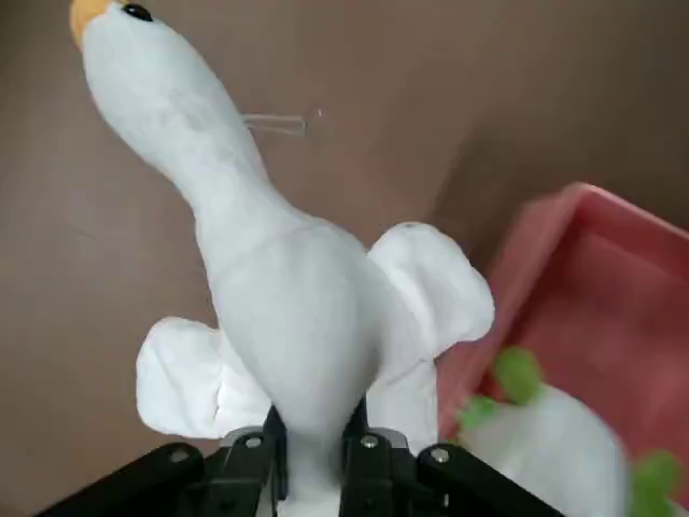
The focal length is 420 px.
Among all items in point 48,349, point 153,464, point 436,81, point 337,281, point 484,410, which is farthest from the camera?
point 48,349

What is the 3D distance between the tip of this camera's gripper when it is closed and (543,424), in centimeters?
24.8

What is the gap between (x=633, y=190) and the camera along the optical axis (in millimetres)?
406

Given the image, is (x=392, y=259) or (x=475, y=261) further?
(x=475, y=261)

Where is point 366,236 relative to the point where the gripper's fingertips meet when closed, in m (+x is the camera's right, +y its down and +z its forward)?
(0.029, -0.078, 0.259)

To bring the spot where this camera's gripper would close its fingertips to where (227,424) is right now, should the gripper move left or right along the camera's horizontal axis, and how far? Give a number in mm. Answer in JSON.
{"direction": "left", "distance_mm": 34}

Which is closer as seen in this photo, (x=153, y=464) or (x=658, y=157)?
(x=153, y=464)

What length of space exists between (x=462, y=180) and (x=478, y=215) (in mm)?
39

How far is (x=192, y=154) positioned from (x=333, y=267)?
6.4 cm

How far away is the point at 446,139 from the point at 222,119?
0.980 feet

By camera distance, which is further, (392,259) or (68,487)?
(68,487)

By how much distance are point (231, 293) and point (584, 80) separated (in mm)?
417

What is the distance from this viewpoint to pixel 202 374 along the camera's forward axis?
158 millimetres

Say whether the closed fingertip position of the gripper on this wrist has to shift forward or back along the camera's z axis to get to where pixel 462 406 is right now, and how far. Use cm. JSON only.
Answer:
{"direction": "forward", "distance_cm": 18.9}

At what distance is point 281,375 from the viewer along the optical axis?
126 millimetres

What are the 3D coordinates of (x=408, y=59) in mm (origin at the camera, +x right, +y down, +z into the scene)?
(60, -193, 399)

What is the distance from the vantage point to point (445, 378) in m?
0.39

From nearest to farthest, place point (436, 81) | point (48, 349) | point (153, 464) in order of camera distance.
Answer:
1. point (153, 464)
2. point (436, 81)
3. point (48, 349)

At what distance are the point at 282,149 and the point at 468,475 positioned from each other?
0.36 meters

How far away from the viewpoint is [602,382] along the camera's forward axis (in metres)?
0.42

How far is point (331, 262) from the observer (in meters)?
0.14

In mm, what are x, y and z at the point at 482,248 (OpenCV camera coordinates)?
(136, -12, 414)

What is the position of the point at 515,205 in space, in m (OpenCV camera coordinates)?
(0.167, -0.054, 0.410)

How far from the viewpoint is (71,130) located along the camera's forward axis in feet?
1.35

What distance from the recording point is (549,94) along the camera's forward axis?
39.9 cm

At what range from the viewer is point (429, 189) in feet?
1.34

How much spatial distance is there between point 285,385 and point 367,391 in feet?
0.09
